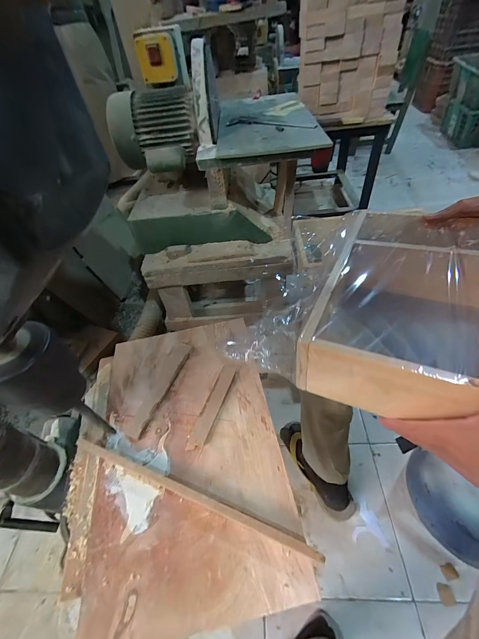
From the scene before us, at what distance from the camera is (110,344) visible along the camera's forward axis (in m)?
0.986

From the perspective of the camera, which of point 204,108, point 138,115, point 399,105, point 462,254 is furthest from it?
point 399,105

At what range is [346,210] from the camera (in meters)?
1.312

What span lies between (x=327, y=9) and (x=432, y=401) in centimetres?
109.5

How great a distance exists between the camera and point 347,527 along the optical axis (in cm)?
62.7

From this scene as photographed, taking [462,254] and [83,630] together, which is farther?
[462,254]

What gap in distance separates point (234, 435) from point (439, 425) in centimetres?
24.1

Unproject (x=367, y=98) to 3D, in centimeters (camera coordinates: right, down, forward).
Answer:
(45.4, -78.4, 98.0)

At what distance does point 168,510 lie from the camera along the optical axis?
1.095 ft

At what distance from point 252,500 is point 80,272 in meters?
1.037

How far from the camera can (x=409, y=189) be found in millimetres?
1593

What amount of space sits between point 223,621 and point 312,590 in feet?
0.299

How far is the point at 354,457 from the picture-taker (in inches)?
28.28

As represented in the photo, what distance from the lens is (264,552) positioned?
298 millimetres

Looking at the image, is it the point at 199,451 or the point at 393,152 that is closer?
the point at 199,451

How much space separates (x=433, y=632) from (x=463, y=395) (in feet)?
1.937

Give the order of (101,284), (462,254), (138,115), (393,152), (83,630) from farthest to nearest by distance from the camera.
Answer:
(393,152)
(101,284)
(138,115)
(462,254)
(83,630)

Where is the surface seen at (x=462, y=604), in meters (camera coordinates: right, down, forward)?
(0.429, 0.547, 0.529)

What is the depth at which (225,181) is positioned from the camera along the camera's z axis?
2.304ft

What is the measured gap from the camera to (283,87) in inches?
57.49

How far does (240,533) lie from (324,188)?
179.0cm

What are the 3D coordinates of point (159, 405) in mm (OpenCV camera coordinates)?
(-123, 133, 424)

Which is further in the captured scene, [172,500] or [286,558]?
[172,500]
